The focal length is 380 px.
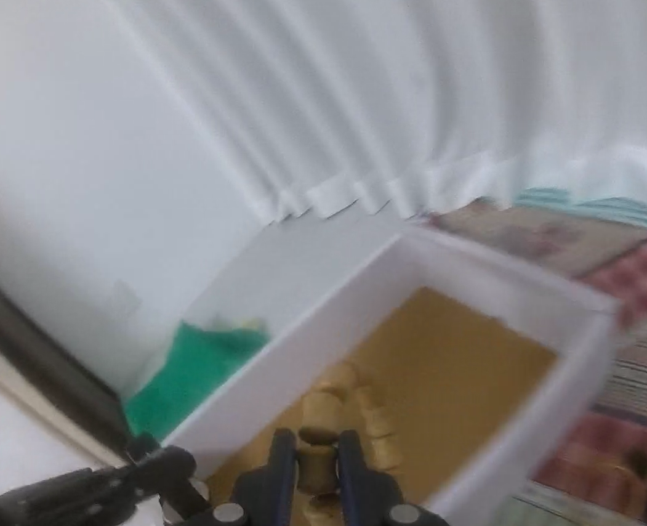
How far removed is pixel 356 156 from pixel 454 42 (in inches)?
13.01

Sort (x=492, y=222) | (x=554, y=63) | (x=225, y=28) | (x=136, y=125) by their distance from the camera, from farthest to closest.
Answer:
(x=136, y=125), (x=225, y=28), (x=492, y=222), (x=554, y=63)

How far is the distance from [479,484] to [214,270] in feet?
3.025

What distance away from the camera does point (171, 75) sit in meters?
0.837

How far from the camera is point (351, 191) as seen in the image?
86.8 centimetres

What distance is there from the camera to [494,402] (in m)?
0.342

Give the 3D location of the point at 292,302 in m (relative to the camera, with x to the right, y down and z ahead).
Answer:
(-0.060, 0.074, 0.716)

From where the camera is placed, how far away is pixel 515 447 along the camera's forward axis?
0.217 meters

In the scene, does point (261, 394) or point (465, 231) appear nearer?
point (261, 394)

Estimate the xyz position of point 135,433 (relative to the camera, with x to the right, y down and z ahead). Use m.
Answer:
(-0.371, 0.317, 0.614)

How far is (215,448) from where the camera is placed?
449 mm

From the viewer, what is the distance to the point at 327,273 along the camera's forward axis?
726 millimetres

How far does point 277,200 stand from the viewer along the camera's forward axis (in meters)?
1.017

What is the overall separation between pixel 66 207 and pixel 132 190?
6.97 inches

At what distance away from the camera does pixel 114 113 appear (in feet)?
2.675

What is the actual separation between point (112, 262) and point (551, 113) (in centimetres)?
96.0

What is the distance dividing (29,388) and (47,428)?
0.399 feet

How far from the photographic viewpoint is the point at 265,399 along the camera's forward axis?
465 mm

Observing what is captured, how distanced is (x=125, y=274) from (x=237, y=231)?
336 mm

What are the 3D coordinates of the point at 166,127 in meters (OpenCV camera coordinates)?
(-0.406, -0.379, 0.905)

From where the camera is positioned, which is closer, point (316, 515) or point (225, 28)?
point (316, 515)

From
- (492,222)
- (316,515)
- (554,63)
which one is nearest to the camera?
(316,515)

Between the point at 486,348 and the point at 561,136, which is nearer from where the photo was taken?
the point at 486,348
